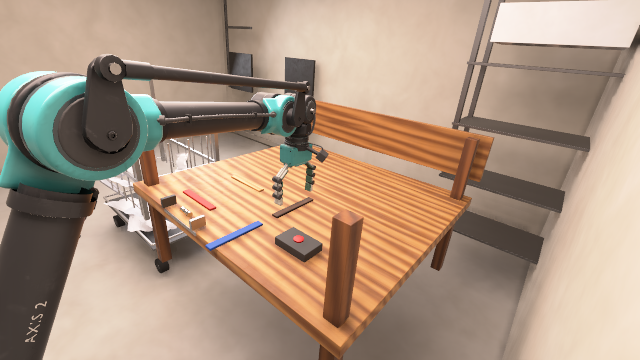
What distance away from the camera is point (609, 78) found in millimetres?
1994

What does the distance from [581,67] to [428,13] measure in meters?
1.22

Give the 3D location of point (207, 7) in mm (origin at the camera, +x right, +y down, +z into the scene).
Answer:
(-1594, -2444, 4204)

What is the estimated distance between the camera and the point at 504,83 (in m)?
2.38

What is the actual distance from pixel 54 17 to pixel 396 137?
3.77 meters

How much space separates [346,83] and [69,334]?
3.05m

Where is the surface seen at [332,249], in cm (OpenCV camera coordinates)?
(2.8, 15.6, 66.7)

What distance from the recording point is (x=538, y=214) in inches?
97.51

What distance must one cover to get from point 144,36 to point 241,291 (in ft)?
11.69

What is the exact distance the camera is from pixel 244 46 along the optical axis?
4.26 m

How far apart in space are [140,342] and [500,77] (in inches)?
118.79

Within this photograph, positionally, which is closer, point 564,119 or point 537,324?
point 537,324

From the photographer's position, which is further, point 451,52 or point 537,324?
point 451,52

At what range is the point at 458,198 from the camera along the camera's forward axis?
4.705 ft

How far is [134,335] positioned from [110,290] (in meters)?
0.42

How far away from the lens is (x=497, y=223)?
83.91 inches

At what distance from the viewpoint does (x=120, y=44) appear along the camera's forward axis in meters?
3.57

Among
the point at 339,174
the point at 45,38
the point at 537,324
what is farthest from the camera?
the point at 45,38

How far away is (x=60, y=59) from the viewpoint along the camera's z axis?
126.24 inches

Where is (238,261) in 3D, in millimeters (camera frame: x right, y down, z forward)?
(-256, 256, 931)

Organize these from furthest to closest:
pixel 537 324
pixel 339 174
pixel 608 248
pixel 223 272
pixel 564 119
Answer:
1. pixel 564 119
2. pixel 223 272
3. pixel 339 174
4. pixel 537 324
5. pixel 608 248

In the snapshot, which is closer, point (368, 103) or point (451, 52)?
point (451, 52)

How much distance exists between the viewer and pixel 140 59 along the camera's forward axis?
3776mm
